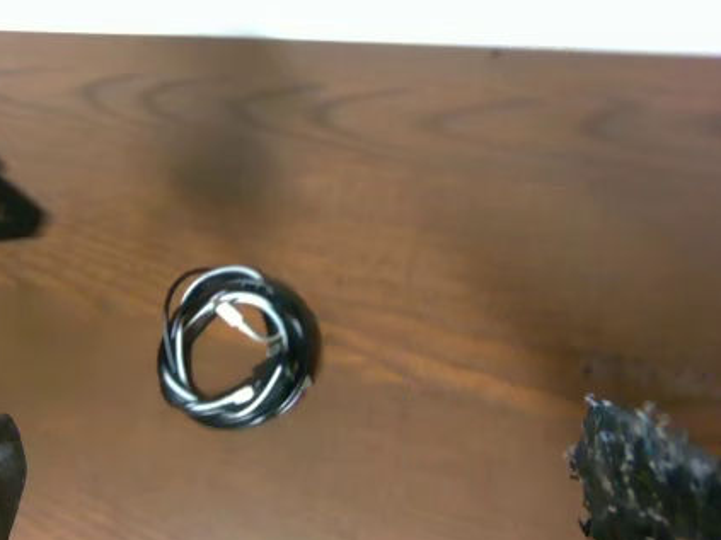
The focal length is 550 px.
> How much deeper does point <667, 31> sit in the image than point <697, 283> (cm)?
by 9.2 cm
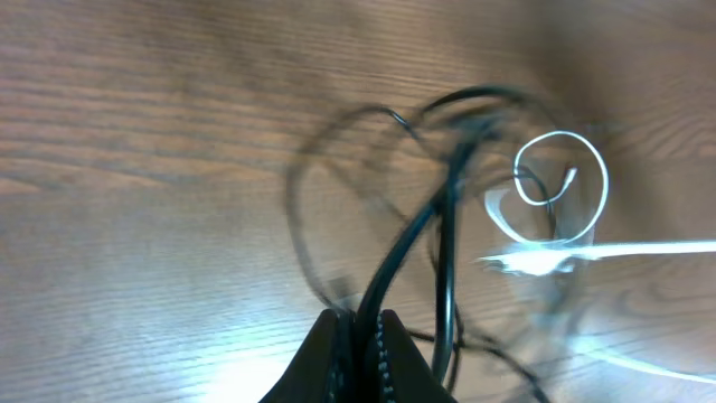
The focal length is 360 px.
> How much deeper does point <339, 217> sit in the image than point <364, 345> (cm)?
by 24.5 cm
